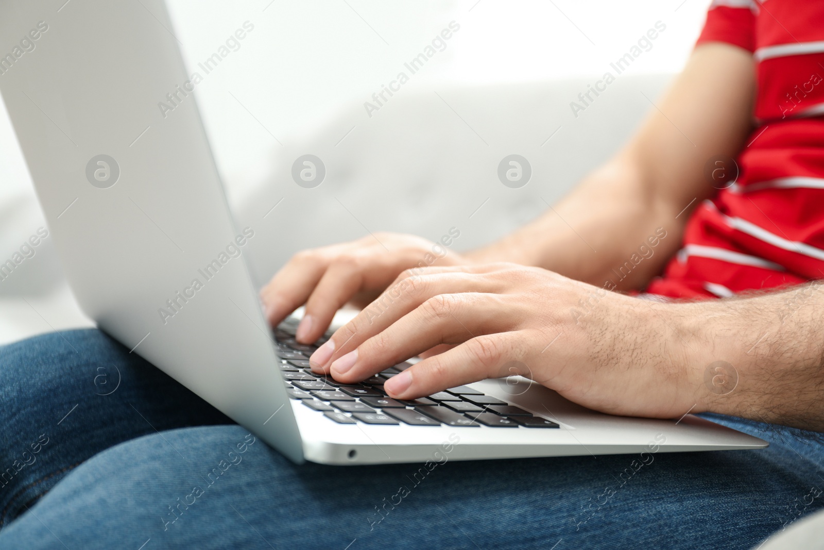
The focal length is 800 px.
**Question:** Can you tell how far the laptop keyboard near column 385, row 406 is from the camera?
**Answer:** About 38.4 centimetres

